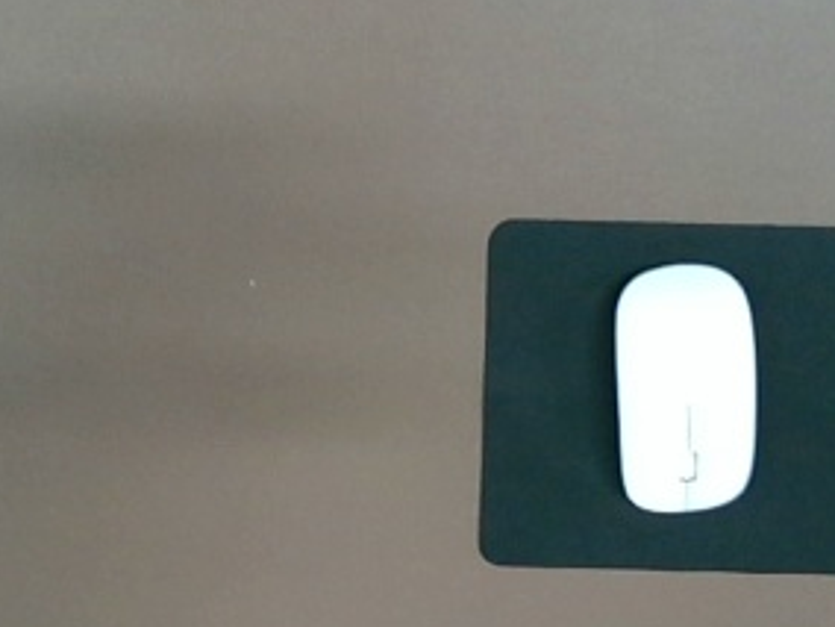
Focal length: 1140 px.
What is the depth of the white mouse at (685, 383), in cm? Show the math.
True size ≈ 10.9 cm
Edges: (685, 266), (685, 510)
Apparent size = 510 − 266 = 244 px
Depth = focal length × true size / apparent size = 1140 × 10.9 / 244 = 50.9 cm
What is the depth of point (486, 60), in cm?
46.2
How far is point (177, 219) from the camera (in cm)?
48.6
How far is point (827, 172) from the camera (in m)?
0.472
